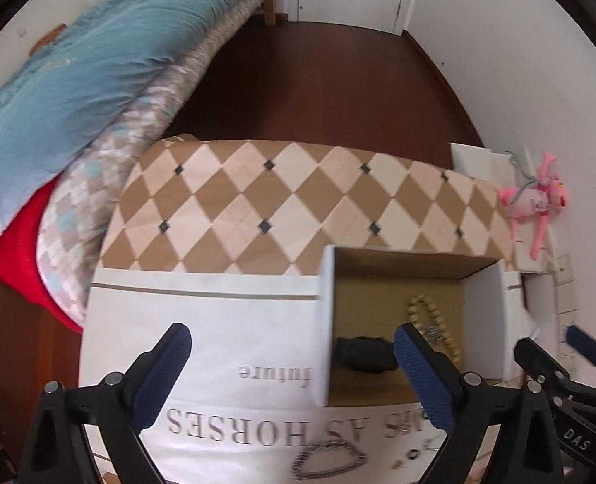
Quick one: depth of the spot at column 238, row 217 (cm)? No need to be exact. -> 28
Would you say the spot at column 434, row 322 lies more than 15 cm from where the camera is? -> yes
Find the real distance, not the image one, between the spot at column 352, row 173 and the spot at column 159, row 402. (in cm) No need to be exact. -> 30
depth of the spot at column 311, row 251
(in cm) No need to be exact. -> 26
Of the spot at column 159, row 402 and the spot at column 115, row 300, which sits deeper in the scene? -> spot at column 115, row 300
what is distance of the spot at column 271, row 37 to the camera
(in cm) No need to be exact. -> 133
